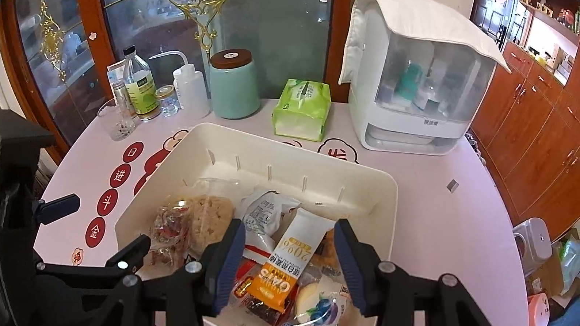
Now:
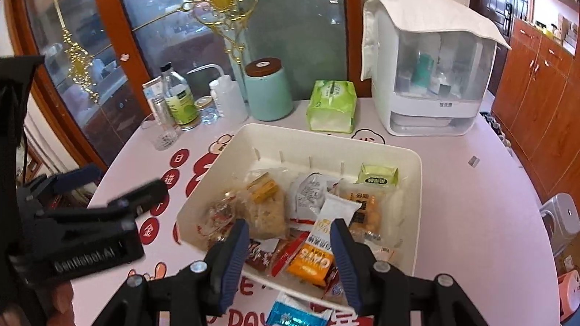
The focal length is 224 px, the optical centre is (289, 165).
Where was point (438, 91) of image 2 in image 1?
[424, 107]
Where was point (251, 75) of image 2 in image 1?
[216, 66]
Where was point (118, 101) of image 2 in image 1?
[89, 81]
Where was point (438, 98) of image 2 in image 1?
[424, 114]
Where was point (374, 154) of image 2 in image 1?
[342, 172]
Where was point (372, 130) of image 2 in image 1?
[344, 140]
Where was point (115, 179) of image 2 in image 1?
[70, 169]
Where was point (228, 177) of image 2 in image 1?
[177, 182]
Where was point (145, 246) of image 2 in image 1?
[90, 248]
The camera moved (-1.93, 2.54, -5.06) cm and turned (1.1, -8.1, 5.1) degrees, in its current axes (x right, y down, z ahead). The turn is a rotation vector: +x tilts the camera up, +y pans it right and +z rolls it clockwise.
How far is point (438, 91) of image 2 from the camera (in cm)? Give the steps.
Match in image 1: (424, 107)
Lens distortion: too large to triangulate
Estimated depth ≈ 35.2 cm
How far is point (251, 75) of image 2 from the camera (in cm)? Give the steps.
Match in image 1: (216, 66)
Lens distortion: too large to triangulate
Estimated depth ≈ 47.5 cm
